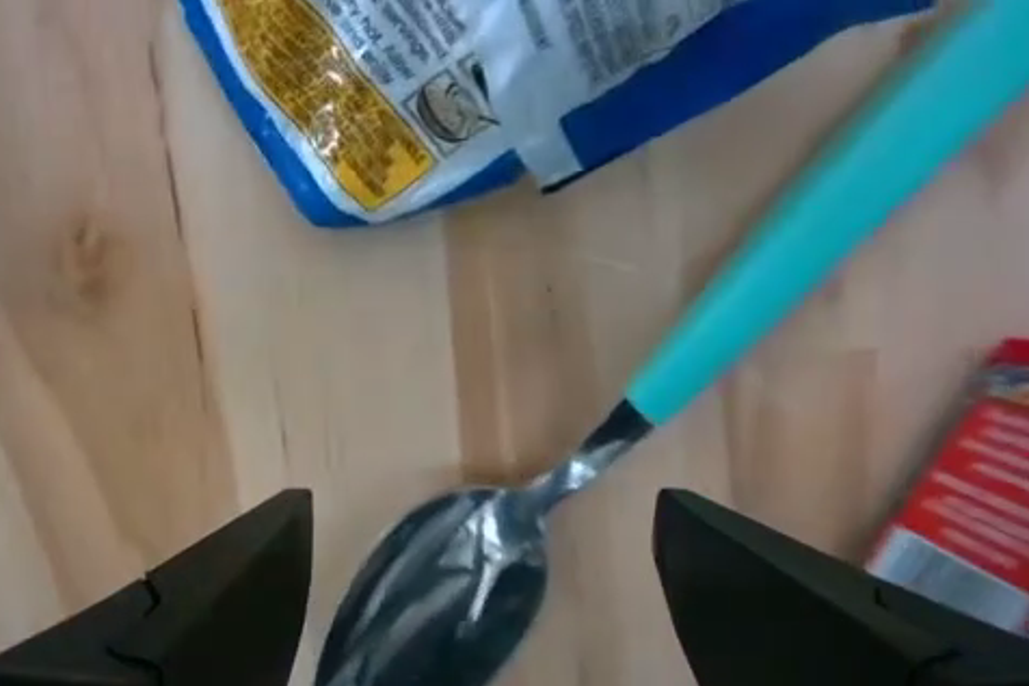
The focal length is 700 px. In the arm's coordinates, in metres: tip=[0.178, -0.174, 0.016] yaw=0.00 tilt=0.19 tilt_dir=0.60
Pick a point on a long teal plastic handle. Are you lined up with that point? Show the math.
Long teal plastic handle: at (1008, 40)
Going straight down, the gripper lands at: (453, 456)
Gap right in the picture ≈ 0.091 m
Gap up in the picture ≈ 0.074 m
Picture right, in the arm's axes = (cos(yaw), sin(yaw)) = (cos(0.00), sin(0.00)) = (1.000, 0.000)
Picture up, in the arm's axes = (-sin(yaw), cos(yaw)) = (0.000, 1.000)
Move = gap right · picture right + gap up · picture up = 0.091 · (1.000, 0.000) + 0.074 · (0.000, 1.000) = (0.091, 0.074) m
New position = tip + move = (0.178, -0.174) + (0.091, 0.074) = (0.269, -0.100) m
Distance to move = √(0.091² + 0.074²) = 0.117 m
Lined up (within 0.02 m)? 0.117 ≥ 0.02, so no
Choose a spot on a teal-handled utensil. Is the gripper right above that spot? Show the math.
Teal-handled utensil: at (446, 594)
Going straight down, the gripper lands at: (453, 456)
Gap right in the picture ≈ -0.004 m
Gap up in the picture ≈ -0.023 m
Picture right, in the arm's axes = (cos(yaw), sin(yaw)) = (cos(0.00), sin(0.00)) = (1.000, 0.000)
Picture up, in the arm's axes = (-sin(yaw), cos(yaw)) = (0.000, 1.000)
Move = gap right · picture right + gap up · picture up = -0.004 · (1.000, 0.000) + (-0.023) · (0.000, 1.000) = (-0.004, -0.023) m
New position = tip + move = (0.178, -0.174) + (-0.004, -0.023) = (0.174, -0.197) m
Distance to move = √((-0.004)² + (-0.023)²) = 0.023 m
Lined up (within 0.02 m)? 0.023 ≥ 0.02, so no
